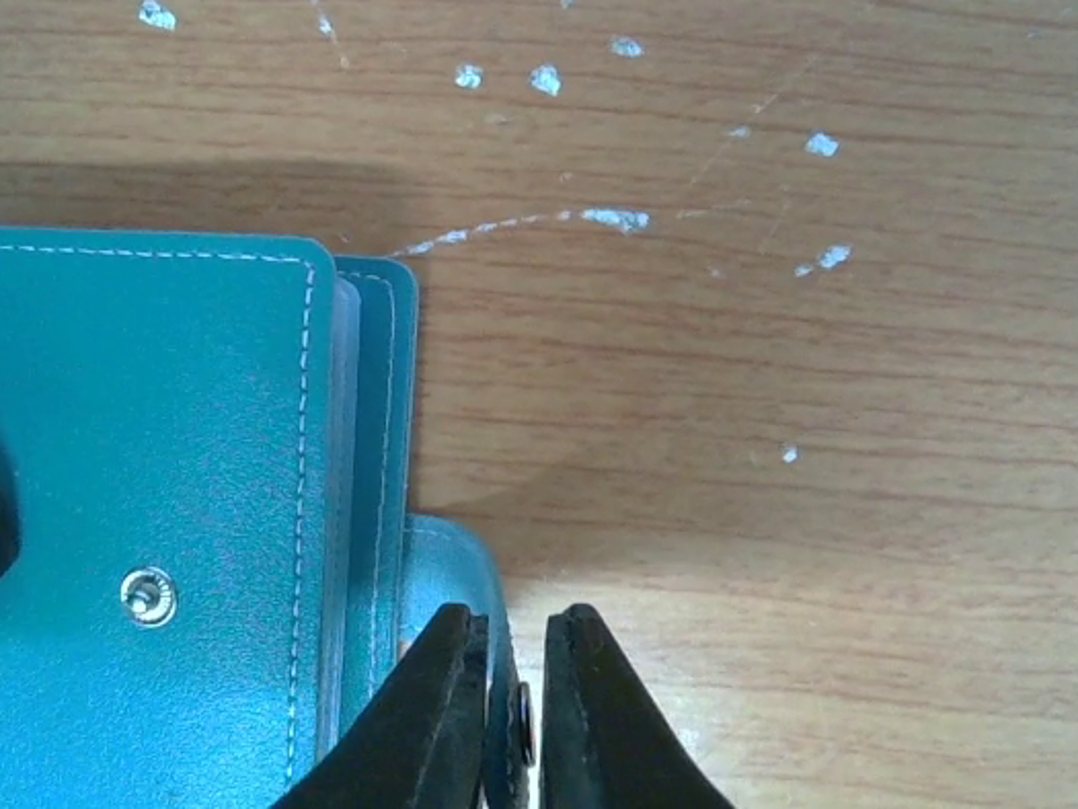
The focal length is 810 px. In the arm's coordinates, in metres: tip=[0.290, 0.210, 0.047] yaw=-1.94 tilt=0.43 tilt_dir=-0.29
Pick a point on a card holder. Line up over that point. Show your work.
Card holder: at (187, 631)
Going straight down, the gripper lands at: (535, 550)
Error right in the picture ≈ -0.049 m
Error up in the picture ≈ -0.006 m
Picture right, in the arm's axes = (cos(yaw), sin(yaw)) = (cos(-1.94), sin(-1.94)) = (-0.361, -0.933)
Picture up, in the arm's axes = (-sin(yaw), cos(yaw)) = (0.933, -0.361)
Move = error right · picture right + error up · picture up = -0.049 · (-0.361, -0.933) + (-0.006) · (0.933, -0.361) = (0.012, 0.048) m
Goal = tip + move = (0.290, 0.210) + (0.012, 0.048) = (0.302, 0.258) m
Distance to move = √(0.012² + 0.048²) = 0.049 m
Lined up to begin with (within 0.02 m)? 0.049 ≥ 0.02, so no
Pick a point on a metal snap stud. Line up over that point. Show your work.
Metal snap stud: at (146, 590)
Going straight down, the gripper lands at: (535, 550)
Error right in the picture ≈ -0.055 m
Error up in the picture ≈ 0.000 m
Picture right, in the arm's axes = (cos(yaw), sin(yaw)) = (cos(-1.94), sin(-1.94)) = (-0.361, -0.933)
Picture up, in the arm's axes = (-sin(yaw), cos(yaw)) = (0.933, -0.361)
Move = error right · picture right + error up · picture up = -0.055 · (-0.361, -0.933) + 0.000 · (0.933, -0.361) = (0.020, 0.051) m
Goal = tip + move = (0.290, 0.210) + (0.020, 0.051) = (0.310, 0.261) m
Distance to move = √(0.020² + 0.051²) = 0.055 m
Lined up to begin with (within 0.02 m)? 0.055 ≥ 0.02, so no
